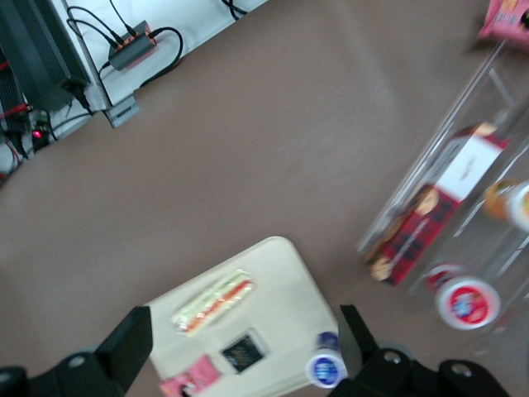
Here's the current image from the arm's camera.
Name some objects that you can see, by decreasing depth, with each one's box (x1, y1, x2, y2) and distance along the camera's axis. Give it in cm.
pink snack packet: [159, 355, 219, 397]; 62.8 cm
black power adapter: [108, 21, 156, 70]; 60.5 cm
white plastic tray: [148, 237, 337, 397]; 58.1 cm
white bottle blue lid: [307, 349, 347, 389]; 48.3 cm
red cookie box: [366, 122, 508, 285]; 40.0 cm
red white round container: [426, 264, 500, 330]; 35.8 cm

